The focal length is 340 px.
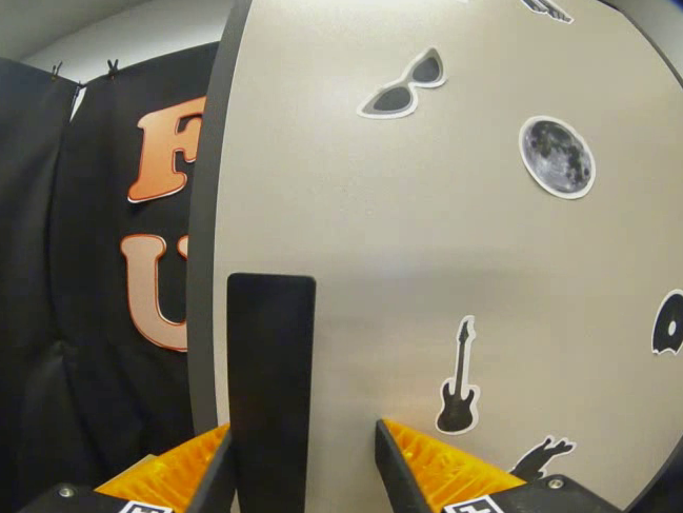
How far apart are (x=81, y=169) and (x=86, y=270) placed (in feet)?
1.063

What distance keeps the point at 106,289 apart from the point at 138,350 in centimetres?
18.0

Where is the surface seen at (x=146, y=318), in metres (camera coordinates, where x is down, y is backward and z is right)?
(0.145, -0.633, -0.408)

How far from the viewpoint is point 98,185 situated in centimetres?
69.4

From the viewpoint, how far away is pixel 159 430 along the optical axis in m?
0.598

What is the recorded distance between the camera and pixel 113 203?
2.249ft

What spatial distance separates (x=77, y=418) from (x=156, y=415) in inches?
9.84

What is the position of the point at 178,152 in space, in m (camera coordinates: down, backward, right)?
(-0.282, -0.696, -0.364)

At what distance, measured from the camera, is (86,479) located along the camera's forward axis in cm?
48.9

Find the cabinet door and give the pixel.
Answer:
(446, 260)

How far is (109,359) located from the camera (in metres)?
0.628

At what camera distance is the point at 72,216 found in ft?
2.229

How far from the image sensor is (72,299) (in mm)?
645

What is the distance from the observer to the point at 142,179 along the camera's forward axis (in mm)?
691

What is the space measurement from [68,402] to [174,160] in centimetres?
73.6
